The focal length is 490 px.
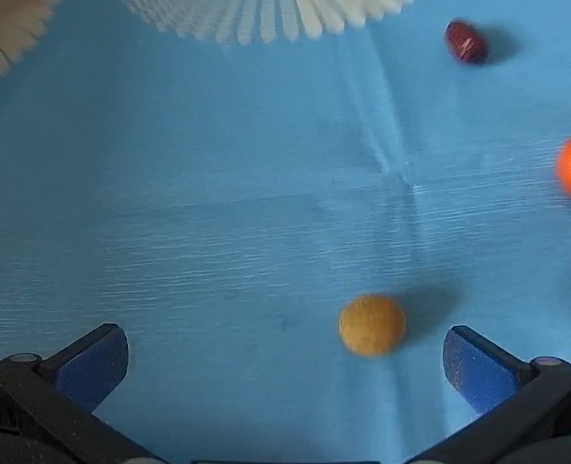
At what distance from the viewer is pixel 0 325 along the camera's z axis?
21.3 cm

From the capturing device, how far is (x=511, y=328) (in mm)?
189

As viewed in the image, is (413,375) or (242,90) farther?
(242,90)

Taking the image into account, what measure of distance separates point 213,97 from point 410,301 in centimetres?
15.4

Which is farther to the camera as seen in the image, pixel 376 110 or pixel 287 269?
pixel 376 110

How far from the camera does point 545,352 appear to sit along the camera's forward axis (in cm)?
18.2

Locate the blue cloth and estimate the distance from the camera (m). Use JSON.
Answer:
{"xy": [238, 201], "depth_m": 0.232}

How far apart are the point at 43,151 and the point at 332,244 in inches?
7.01

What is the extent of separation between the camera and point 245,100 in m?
0.259

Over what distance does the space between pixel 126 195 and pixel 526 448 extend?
0.220 metres

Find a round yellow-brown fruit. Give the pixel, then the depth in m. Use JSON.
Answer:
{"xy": [372, 325], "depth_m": 0.187}

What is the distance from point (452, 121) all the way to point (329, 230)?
0.295 feet

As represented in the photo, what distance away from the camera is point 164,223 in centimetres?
23.1

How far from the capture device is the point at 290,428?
0.183 m

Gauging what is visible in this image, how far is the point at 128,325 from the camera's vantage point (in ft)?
0.686

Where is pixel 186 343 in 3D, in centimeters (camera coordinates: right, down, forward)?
(-4.2, 4.8, 20.3)

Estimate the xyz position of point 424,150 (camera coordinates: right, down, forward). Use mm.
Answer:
(69, -40, 233)

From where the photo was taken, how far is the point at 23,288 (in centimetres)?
22.2

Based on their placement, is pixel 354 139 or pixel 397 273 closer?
pixel 397 273
